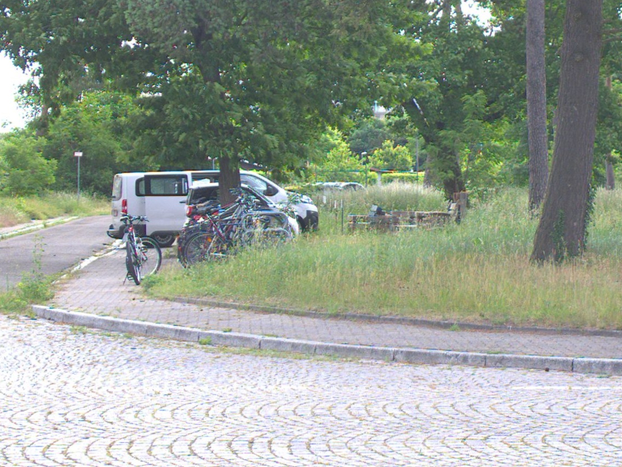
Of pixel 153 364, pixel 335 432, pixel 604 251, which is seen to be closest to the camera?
pixel 335 432

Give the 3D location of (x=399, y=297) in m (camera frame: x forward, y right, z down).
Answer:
(20.22, 0.95, 0.68)

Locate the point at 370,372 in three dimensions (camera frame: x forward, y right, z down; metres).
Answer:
(15.56, 0.49, 1.14)

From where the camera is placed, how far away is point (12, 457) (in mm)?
10243

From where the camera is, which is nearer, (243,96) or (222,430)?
(222,430)

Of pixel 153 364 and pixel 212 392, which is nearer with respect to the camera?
pixel 212 392

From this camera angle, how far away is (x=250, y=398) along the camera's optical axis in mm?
13111

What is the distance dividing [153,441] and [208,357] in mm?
5961

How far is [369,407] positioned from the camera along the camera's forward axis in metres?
12.5

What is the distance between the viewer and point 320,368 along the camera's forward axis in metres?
15.9

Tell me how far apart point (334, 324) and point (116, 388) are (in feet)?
19.3

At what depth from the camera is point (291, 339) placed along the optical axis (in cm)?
1819

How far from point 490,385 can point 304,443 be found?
3712mm

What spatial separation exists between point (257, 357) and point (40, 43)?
65.1ft

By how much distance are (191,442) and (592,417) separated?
2.67 m

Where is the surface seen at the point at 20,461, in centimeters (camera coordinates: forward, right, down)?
(1019, -157, 122)

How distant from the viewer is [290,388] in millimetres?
13889

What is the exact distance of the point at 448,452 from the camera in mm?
10372

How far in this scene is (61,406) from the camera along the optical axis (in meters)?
12.7

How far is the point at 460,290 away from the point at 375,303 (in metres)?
0.95

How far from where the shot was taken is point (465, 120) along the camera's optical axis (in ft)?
197

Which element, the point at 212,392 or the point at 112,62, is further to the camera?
the point at 112,62

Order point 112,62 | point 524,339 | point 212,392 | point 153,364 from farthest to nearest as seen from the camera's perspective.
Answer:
point 112,62, point 524,339, point 153,364, point 212,392
